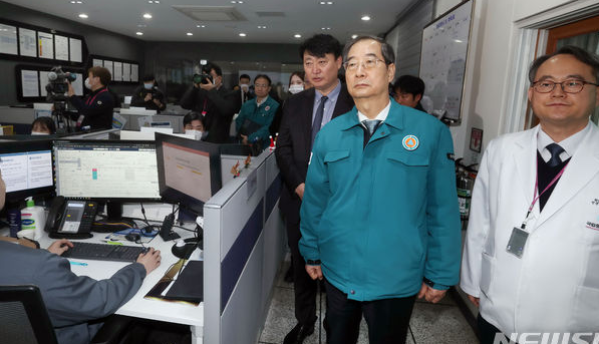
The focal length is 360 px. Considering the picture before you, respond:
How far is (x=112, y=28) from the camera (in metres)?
8.21

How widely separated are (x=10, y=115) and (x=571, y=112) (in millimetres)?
6224

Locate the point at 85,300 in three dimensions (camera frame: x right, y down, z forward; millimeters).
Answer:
(-663, 397, 1091)

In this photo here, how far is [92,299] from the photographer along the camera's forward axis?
3.66 feet

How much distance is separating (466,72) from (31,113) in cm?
532

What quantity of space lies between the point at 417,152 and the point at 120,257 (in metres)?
1.30

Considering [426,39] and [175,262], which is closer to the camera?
[175,262]

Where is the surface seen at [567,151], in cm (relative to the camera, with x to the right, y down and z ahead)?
(87, -7, 122)

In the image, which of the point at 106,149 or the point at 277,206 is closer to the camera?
the point at 106,149

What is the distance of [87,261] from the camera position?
1.54 metres

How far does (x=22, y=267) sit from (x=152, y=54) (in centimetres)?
1113

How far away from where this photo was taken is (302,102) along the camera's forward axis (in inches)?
81.8

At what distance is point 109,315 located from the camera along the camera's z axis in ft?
4.11

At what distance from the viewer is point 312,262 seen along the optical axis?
4.96 feet

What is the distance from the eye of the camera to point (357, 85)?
1.28 metres

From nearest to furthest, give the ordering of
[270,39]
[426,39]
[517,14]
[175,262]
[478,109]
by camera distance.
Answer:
1. [175,262]
2. [517,14]
3. [478,109]
4. [426,39]
5. [270,39]

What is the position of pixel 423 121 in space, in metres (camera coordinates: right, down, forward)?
(0.44, -0.18, 1.30)

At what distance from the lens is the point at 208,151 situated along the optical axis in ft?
5.03

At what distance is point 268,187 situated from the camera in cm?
215

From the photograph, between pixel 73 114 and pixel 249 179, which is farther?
pixel 73 114

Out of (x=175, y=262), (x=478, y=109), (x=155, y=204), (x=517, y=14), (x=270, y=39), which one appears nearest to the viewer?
(x=175, y=262)

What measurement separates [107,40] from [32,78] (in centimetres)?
261

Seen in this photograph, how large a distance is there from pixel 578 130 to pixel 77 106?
4.15 meters
